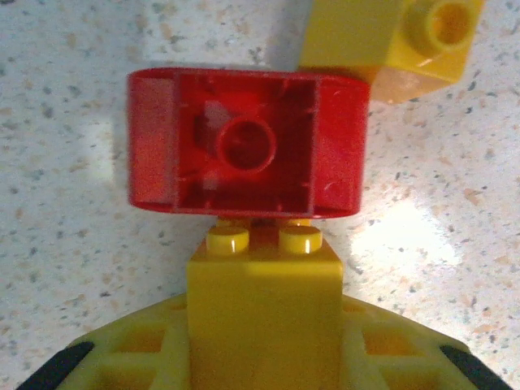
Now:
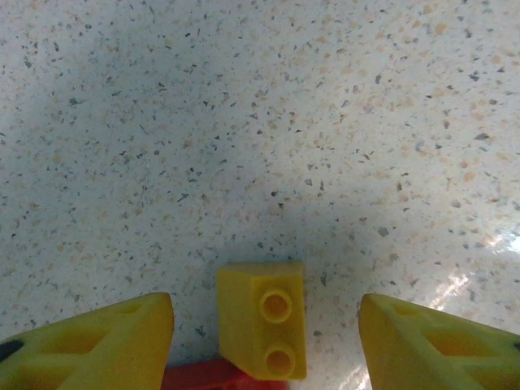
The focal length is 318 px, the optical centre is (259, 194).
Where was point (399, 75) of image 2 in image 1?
out of view
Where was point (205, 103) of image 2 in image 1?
out of view
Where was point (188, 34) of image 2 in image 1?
out of view
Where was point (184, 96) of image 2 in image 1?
out of view
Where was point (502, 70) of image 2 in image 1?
out of view
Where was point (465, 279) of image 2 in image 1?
out of view
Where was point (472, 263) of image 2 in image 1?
out of view
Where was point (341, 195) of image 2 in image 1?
out of view
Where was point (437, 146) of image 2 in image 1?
out of view
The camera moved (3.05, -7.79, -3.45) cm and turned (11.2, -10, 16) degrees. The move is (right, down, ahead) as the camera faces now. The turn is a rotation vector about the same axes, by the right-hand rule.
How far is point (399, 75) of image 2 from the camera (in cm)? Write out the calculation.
In image 1: out of view, so can't triangulate
Estimated depth: about 12.1 cm
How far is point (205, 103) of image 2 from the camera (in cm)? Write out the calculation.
In image 1: out of view, so can't triangulate
Estimated depth: about 13.2 cm
